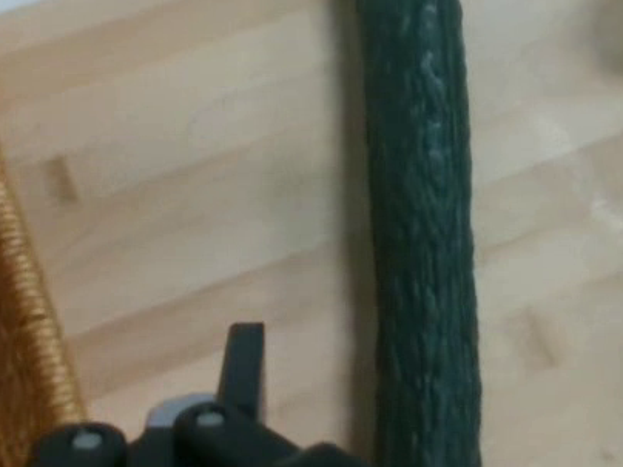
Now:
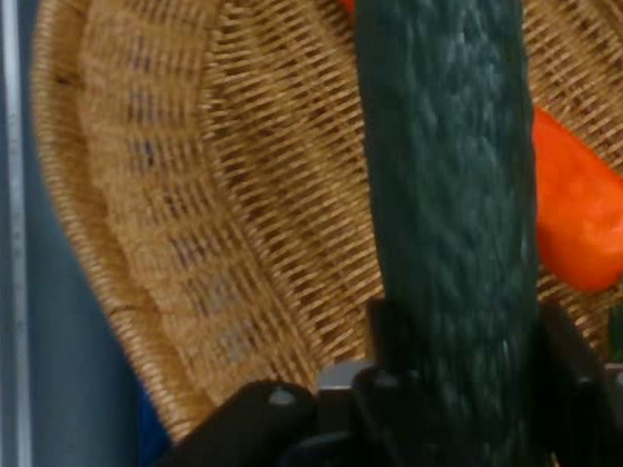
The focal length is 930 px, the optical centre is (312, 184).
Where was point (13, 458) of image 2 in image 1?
out of view
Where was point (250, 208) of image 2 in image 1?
out of view
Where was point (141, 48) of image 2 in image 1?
out of view
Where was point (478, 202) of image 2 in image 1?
out of view
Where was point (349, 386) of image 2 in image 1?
on the gripper
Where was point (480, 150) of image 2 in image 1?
out of view
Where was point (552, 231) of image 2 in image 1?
out of view
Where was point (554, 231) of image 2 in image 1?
out of view
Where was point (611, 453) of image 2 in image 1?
on the gripper
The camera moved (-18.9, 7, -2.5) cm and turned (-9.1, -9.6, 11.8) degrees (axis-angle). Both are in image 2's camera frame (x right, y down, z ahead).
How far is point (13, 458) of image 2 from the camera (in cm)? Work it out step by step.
In image 1: out of view, so can't triangulate
Depth by eye: about 44.9 cm
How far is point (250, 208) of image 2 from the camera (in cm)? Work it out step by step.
In image 1: out of view, so can't triangulate
Depth by eye: about 39.9 cm
